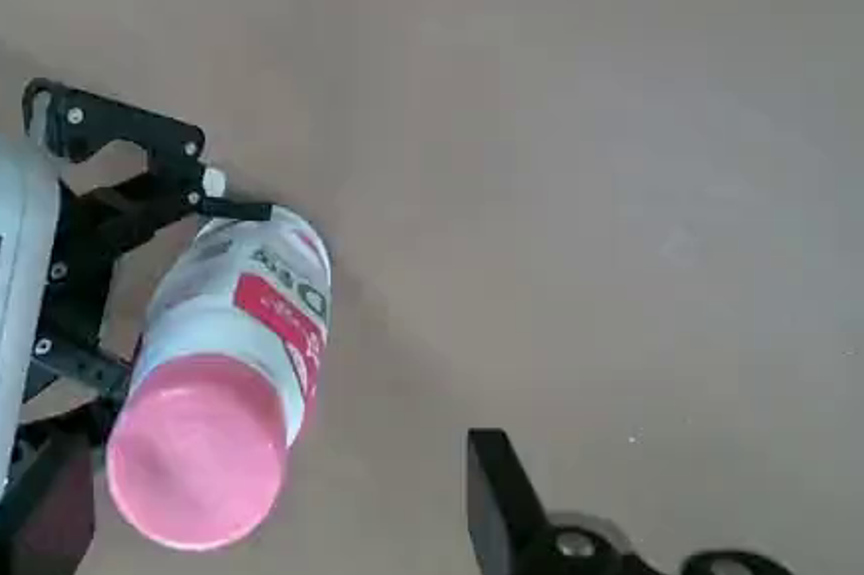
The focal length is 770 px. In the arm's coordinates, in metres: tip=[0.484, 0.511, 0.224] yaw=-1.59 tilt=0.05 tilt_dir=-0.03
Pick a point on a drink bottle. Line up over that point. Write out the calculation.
Drink bottle: pixel (255, 311)
Where the gripper would land: (290, 409)
Offset right in the picture ≈ -0.010 m
Offset up in the picture ≈ 0.015 m
Picture right, in the arm's axes = (cos(yaw), sin(yaw)) = (cos(-1.59), sin(-1.59)) = (-0.019, -1.000)
Picture up, in the arm's axes = (-sin(yaw), cos(yaw)) = (1.000, -0.019)
Move = offset right × picture right + offset up × picture up = -0.010 × (-0.019, -1.000) + 0.015 × (1.000, -0.019) = (0.015, 0.010) m
Target = tip + move = (0.484, 0.511) + (0.015, 0.010) = (0.499, 0.521) m
Distance to move = √(0.015² + 0.010²) = 0.018 m
Lined up before the move (within 0.02 m)? 0.018 < 0.02, so yes
